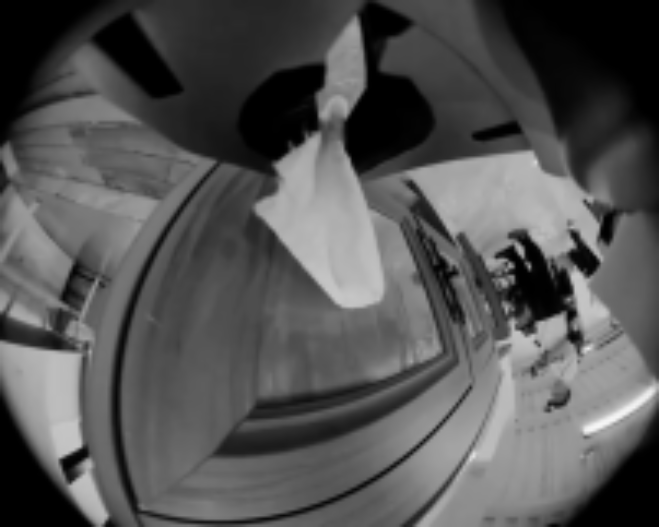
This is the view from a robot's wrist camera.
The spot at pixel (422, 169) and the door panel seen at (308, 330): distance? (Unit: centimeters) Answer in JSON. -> {"answer_cm": 76.9}
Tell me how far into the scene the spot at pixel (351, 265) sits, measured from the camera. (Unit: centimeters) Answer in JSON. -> {"answer_cm": 9.0}
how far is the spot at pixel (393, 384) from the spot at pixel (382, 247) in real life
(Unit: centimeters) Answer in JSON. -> {"answer_cm": 11.6}
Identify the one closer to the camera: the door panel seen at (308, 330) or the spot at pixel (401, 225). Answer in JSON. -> {"answer": "door panel seen at (308, 330)"}
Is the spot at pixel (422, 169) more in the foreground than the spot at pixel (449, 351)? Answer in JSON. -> {"answer": false}
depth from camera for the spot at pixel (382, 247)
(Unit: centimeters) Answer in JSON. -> {"answer_cm": 15.0}
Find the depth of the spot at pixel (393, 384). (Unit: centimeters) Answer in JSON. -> {"answer_cm": 7.6}
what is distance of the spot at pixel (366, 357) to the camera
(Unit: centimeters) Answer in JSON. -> {"answer_cm": 7.9}
